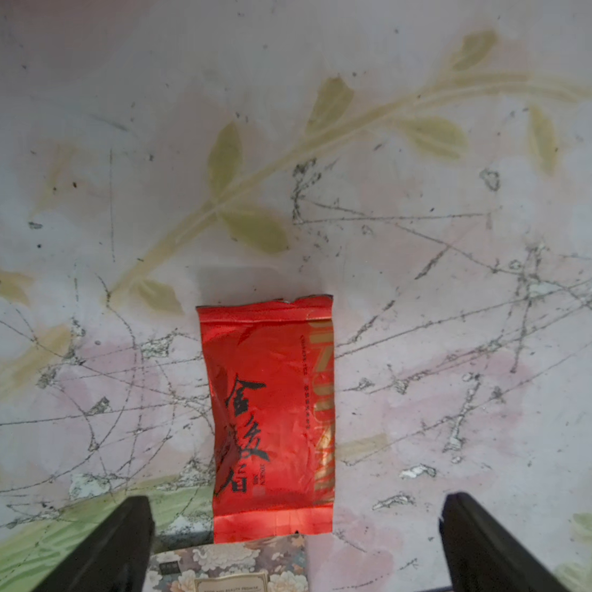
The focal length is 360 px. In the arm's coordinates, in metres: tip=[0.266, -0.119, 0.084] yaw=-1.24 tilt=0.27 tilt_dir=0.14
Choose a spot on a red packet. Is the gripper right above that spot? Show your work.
Red packet: pixel (266, 343)
Going straight down, the gripper lands at: (290, 415)
Offset right in the picture ≈ -0.009 m
Offset up in the picture ≈ 0.027 m
Picture right, in the arm's axes = (cos(yaw), sin(yaw)) = (cos(-1.24), sin(-1.24)) = (0.325, -0.946)
Picture up, in the arm's axes = (-sin(yaw), cos(yaw)) = (0.946, 0.325)
Move = offset right · picture right + offset up · picture up = -0.009 · (0.325, -0.946) + 0.027 · (0.946, 0.325) = (0.023, 0.017) m
Target = tip + move = (0.266, -0.119) + (0.023, 0.017) = (0.289, -0.102) m
Length of the move = √(0.023² + 0.017²) = 0.029 m
Lined up (within 0.02 m)? 0.029 ≥ 0.02, so no
